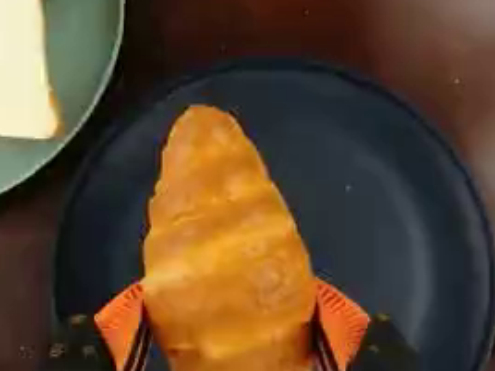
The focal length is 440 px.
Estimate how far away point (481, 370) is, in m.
0.246
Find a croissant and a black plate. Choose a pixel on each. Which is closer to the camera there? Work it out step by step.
Croissant: pixel (226, 283), depth ≈ 15.3 cm
Black plate: pixel (383, 200), depth ≈ 27.0 cm
Compare the depths: 15.3 < 27.0
Closer to the camera: croissant
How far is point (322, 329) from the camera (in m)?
0.160
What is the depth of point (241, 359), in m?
0.155
